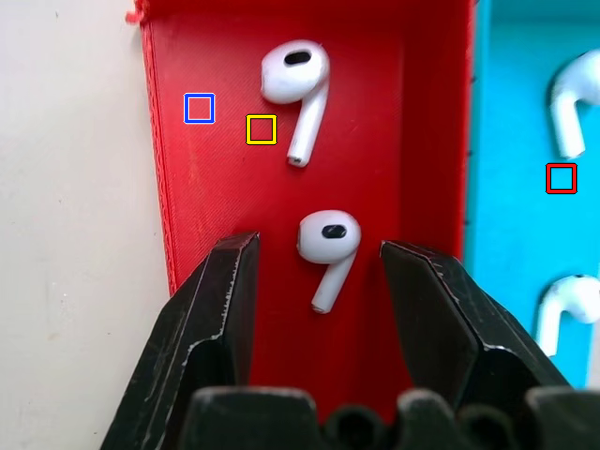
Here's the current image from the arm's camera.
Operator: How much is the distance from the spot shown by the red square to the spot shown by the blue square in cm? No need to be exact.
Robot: 12
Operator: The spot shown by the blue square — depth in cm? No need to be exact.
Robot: 10
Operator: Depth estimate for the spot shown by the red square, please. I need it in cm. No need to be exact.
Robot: 12
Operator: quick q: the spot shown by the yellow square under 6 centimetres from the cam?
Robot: No.
